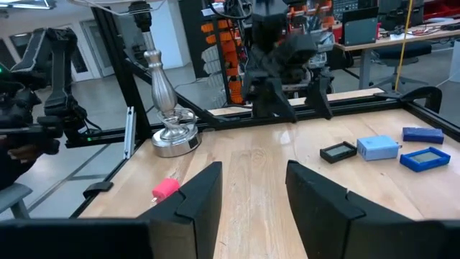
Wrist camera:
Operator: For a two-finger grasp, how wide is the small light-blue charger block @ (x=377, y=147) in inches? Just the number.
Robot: 1.7
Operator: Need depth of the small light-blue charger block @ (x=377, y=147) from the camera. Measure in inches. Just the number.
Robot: 16.0
